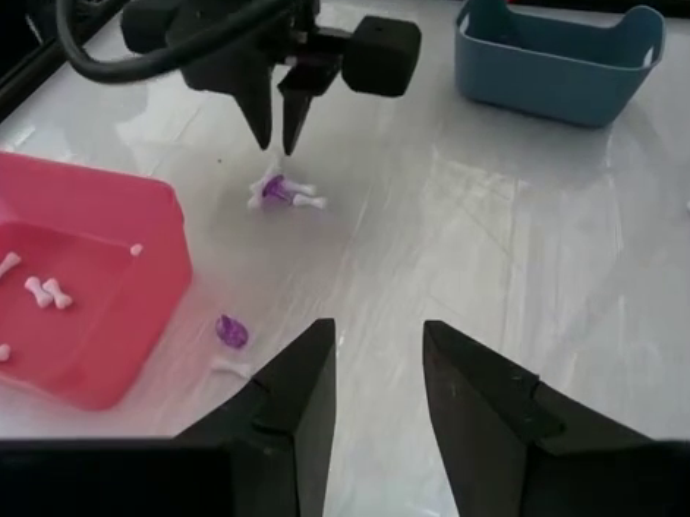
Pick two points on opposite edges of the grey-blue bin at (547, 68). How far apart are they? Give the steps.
Actual span ≈ 13.8 cm
Edges: (455, 48), (649, 70)
Span in pixels = √((649 - 455)² + (70 - 48)²) = 195 px
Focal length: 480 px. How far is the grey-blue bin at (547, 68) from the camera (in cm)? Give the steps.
Distance = focal length × actual span / span in pixels = 480 × 13.8 / 195 = 34.0 cm
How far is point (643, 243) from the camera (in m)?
0.315
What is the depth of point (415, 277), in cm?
30.7
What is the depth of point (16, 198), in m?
0.324
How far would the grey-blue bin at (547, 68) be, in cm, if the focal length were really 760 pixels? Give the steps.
Distance = focal length × actual span / span in pixels = 760 × 13.8 / 195 = 53.8 cm
